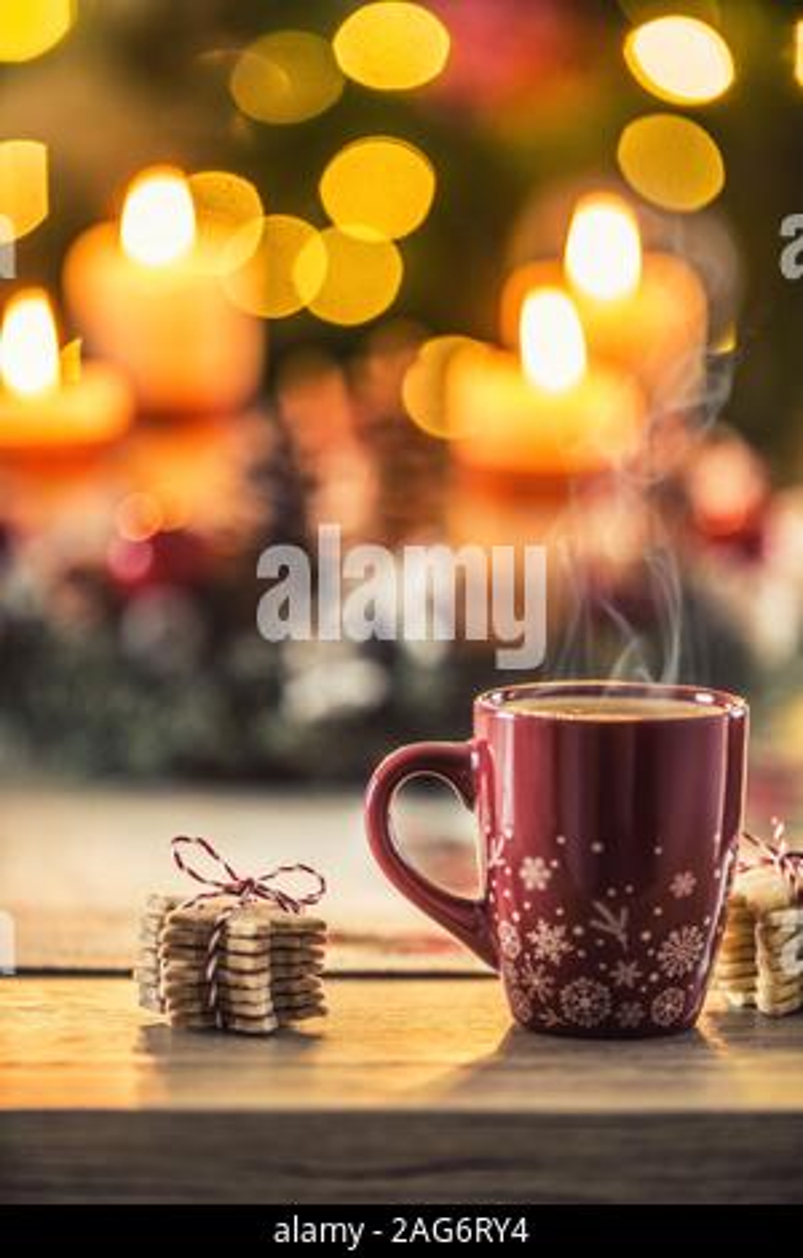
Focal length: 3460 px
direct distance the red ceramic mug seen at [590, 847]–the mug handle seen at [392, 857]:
7 cm
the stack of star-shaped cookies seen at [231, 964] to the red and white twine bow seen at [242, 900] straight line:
3 cm
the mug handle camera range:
103 cm
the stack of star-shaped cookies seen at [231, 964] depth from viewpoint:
101 cm
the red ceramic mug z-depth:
100 cm
